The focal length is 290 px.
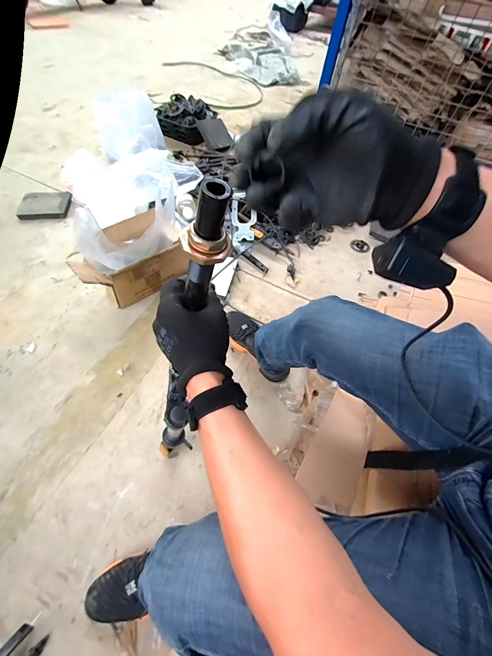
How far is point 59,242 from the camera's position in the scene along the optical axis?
3.821 feet

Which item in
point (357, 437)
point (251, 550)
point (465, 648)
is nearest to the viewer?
point (251, 550)

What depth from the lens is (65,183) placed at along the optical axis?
1.32 metres

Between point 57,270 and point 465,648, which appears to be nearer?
point 465,648

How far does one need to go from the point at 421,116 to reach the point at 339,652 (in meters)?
2.02

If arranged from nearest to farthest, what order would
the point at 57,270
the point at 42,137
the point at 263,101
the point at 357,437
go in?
the point at 357,437
the point at 57,270
the point at 42,137
the point at 263,101

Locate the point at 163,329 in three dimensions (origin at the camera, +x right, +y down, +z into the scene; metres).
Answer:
(-0.088, 0.002, 0.315)

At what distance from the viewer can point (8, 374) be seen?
2.731ft

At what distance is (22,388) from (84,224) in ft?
1.63

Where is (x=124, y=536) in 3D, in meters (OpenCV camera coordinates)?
(-0.273, 0.466, 0.654)

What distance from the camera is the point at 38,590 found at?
581 millimetres

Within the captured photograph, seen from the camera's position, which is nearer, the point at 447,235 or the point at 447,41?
the point at 447,235

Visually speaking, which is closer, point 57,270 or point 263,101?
point 57,270

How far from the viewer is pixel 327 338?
1.474 feet

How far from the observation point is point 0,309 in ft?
3.15

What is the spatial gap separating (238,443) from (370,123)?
26.0 cm

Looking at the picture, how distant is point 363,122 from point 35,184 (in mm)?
1624

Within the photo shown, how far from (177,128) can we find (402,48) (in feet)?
3.69

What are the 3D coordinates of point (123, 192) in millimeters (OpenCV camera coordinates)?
(-485, -532, 1152)

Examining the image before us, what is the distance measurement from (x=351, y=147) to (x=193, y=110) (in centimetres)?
172.7

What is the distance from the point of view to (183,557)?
26.1cm

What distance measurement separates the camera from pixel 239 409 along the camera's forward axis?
287 mm

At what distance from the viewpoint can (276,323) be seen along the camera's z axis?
0.64 metres
